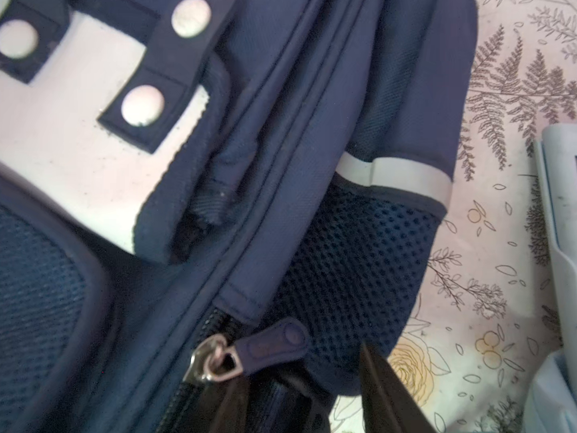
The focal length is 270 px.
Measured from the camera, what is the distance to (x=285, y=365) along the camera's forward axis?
0.321ft

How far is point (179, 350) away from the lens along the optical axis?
0.082 metres

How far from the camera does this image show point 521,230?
0.469 ft

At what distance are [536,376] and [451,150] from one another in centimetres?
10.9

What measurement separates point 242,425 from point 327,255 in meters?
0.058

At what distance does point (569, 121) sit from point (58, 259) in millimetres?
248

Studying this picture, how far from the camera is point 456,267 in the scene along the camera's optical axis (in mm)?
146

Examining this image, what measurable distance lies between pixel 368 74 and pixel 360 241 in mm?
62

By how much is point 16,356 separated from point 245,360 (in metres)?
0.060

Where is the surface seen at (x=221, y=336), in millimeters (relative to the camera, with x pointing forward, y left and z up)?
(85, 20, -34)

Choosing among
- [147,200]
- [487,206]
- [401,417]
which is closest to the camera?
[401,417]

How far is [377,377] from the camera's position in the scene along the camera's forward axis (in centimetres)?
7.5

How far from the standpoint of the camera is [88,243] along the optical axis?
0.092 metres

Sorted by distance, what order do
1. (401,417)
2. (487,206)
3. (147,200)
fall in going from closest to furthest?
(401,417), (147,200), (487,206)

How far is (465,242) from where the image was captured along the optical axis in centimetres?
14.6

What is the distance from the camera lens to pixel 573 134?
0.128m

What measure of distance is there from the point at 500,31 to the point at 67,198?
233 mm

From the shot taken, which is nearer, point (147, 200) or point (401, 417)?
point (401, 417)

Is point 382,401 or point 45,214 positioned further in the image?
point 45,214

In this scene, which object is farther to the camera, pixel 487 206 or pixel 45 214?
pixel 487 206

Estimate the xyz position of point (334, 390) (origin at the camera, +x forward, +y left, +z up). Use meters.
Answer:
(0.099, -0.017, -0.059)

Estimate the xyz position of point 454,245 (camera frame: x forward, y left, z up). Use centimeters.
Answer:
(14.7, -9.4, -1.5)

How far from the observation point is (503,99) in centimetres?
14.9
